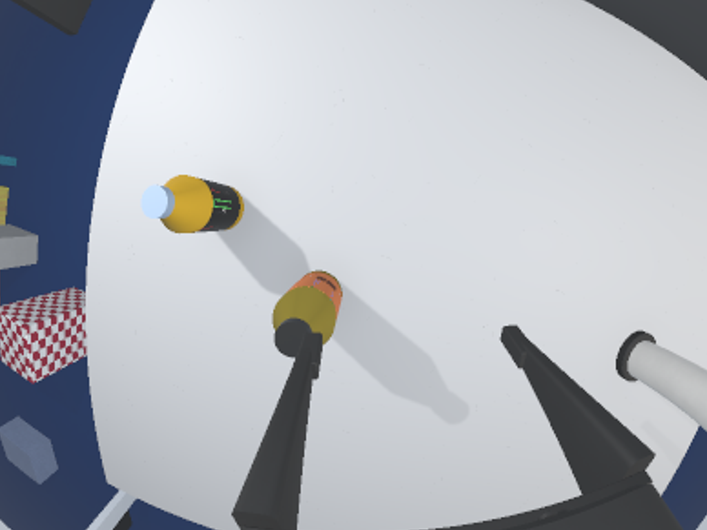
**Question:** Gripper fingertips — closer to the bottle at (194, 204) or the bottle at (307, 310)?
**Answer:** bottle at (307, 310)

**Question:** Where is point (560, 299) left-right relative to the gripper fingers, and how far (cm)? Digits only. Positive means left.
**Answer:** -26.6

**Question:** At what distance from the camera does point (560, 299) appear (cm)? Digits only.
**Answer:** 45.1

**Question:** Measure how far point (389, 146) is from the gripper's fingertips. Answer in cm. Digits only.
**Answer:** 31.7

